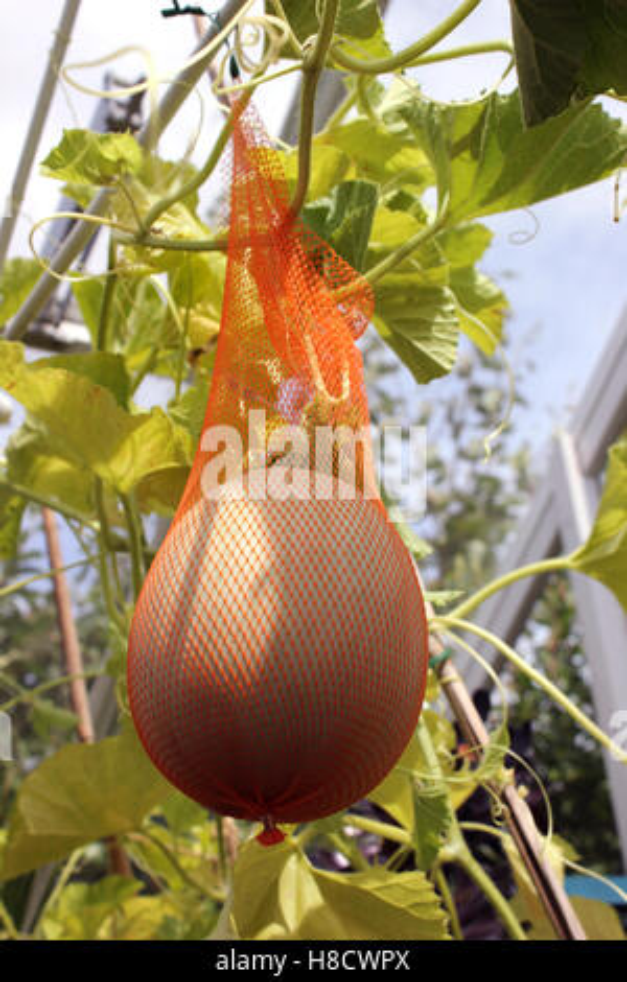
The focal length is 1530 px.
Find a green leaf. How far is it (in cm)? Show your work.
Location: (329, 901)
Edges: (235, 889), (444, 916)
Apparent size = sqrt((444 - 235)^2 + (916 - 889)^2) = 211 px
Physical size: about 11.5 cm
Depth = focal length * physical size / apparent size = 1530 * 11.5 / 211 = 83.4 cm
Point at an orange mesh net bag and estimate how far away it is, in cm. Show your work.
Location: (279, 546)
Edges: (253, 113), (272, 840)
Apparent size = sqrt((272 - 253)^2 + (840 - 113)^2) = 727 px
Physical size: about 29.8 cm
Depth = focal length * physical size / apparent size = 1530 * 29.8 / 727 = 62.7 cm
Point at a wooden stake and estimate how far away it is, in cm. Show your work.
Location: (76, 667)
Edges: (42, 508), (118, 872)
Apparent size = sqrt((118 - 42)^2 + (872 - 508)^2) = 372 px
Physical size: about 30.3 cm
Depth = focal length * physical size / apparent size = 1530 * 30.3 / 372 = 124.6 cm
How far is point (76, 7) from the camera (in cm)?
94.4
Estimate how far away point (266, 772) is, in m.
0.599
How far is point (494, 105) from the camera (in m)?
0.734
